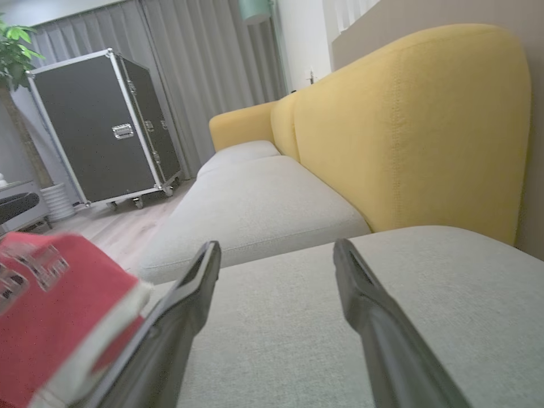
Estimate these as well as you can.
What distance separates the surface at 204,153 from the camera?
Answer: Roughly 355.2 cm.
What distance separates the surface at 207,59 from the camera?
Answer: Roughly 329.3 cm.
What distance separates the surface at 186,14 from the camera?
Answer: Roughly 317.3 cm.
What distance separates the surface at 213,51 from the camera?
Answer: Roughly 328.2 cm.
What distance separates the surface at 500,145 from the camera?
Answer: Roughly 53.4 cm.
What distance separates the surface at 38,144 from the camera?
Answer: Roughly 299.0 cm.
